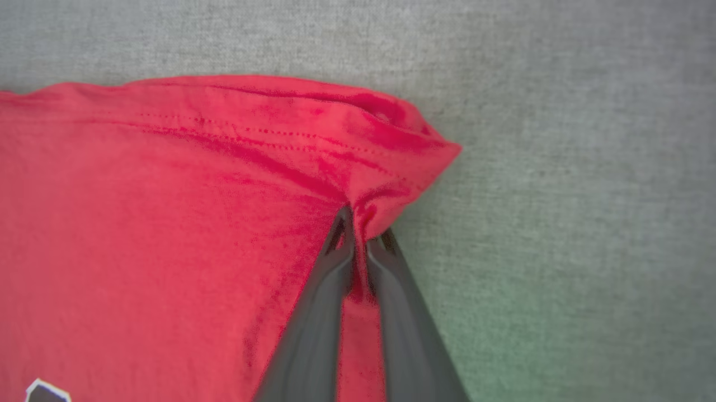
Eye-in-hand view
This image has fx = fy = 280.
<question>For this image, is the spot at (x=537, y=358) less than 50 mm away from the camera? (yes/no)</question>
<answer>no</answer>
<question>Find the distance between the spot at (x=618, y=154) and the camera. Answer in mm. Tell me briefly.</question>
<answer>It's 77 mm away.</answer>
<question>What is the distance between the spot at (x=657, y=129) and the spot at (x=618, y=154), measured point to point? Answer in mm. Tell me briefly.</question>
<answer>About 11 mm, straight-line.</answer>
